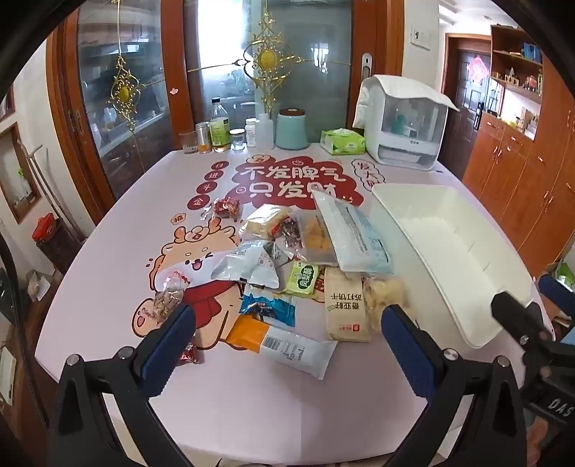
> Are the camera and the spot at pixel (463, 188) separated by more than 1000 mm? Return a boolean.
False
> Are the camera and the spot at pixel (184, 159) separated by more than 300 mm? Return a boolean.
True
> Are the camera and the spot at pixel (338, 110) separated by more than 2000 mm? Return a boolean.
False
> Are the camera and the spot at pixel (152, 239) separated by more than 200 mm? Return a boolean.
True
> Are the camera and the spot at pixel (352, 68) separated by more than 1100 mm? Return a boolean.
False
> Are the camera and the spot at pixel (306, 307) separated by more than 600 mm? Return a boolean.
False
